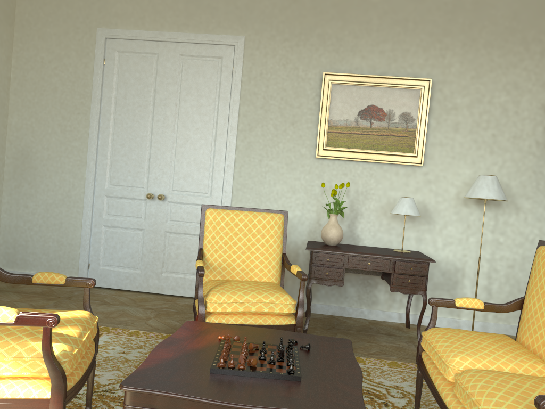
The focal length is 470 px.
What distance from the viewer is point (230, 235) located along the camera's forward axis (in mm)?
3483

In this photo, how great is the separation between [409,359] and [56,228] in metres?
3.89

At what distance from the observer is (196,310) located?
126 inches

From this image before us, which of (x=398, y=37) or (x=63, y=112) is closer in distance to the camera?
(x=398, y=37)

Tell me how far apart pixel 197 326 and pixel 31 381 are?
0.84 metres

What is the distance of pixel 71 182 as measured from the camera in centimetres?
518

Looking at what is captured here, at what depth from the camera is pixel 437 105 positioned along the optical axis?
4775 mm

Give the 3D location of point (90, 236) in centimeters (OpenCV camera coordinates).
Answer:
(-199, 35, 516)

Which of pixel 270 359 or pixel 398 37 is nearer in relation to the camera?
pixel 270 359

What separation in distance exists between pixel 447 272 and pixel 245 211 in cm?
243

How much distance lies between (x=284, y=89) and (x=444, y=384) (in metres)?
3.48

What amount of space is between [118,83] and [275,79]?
171 centimetres

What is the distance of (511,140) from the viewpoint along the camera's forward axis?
471cm

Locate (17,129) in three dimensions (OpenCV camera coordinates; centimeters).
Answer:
(-282, -83, 523)

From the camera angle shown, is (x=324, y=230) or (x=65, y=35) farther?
(x=65, y=35)

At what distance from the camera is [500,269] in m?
4.75

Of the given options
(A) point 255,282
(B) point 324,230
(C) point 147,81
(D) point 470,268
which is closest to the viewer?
(A) point 255,282

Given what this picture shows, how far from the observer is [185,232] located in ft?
16.6

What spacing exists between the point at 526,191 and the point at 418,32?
1.93 meters

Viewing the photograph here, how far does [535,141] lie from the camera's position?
469cm

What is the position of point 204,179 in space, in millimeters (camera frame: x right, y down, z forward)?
(-731, -265, 5045)

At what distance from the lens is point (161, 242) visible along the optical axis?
5099 mm

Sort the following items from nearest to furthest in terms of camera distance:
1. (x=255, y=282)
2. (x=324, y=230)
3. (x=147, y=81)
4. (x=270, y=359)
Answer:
1. (x=270, y=359)
2. (x=255, y=282)
3. (x=324, y=230)
4. (x=147, y=81)
